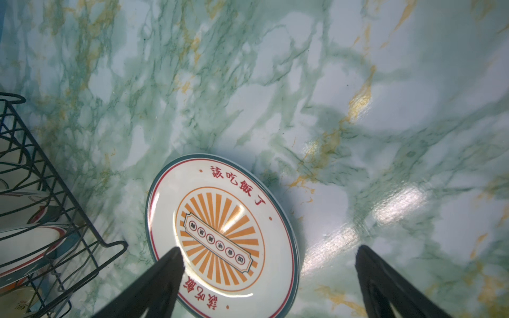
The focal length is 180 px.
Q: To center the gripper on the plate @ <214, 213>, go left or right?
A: left
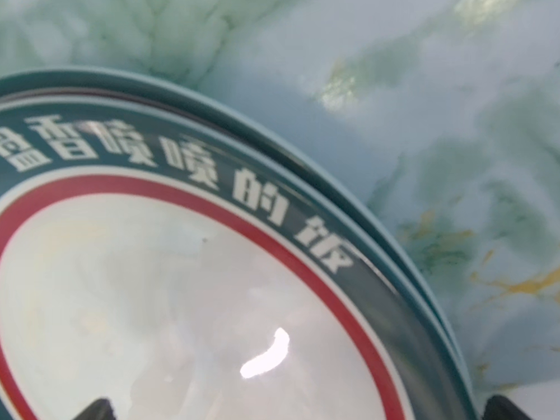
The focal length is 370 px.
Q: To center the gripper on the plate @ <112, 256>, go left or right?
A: left
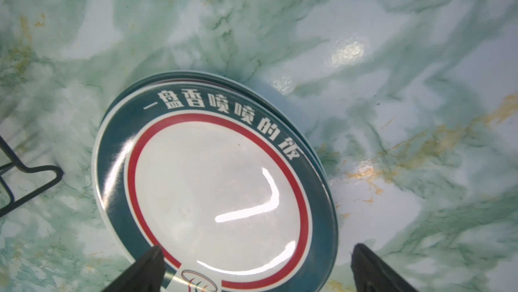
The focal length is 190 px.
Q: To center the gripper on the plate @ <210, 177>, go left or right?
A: left
